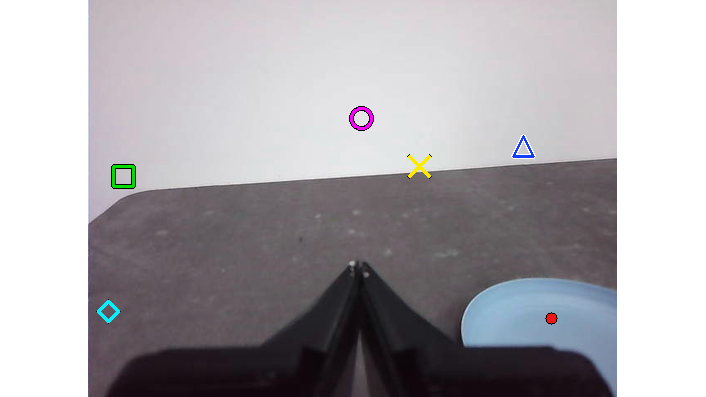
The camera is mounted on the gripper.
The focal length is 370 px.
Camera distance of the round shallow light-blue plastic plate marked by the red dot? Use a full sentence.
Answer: The estimated depth of the round shallow light-blue plastic plate marked by the red dot from the camera is 36.6 centimetres.
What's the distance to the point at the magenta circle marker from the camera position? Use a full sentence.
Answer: The camera depth at the point at the magenta circle marker is 78.2 centimetres.
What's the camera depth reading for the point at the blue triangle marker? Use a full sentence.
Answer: The camera's distance to the point at the blue triangle marker comes out to 86.6 centimetres.
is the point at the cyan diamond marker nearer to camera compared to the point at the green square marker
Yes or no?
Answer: yes
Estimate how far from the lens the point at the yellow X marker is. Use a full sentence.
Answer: Seen from the camera, the point at the yellow X marker lies at a depth of 84.2 centimetres.
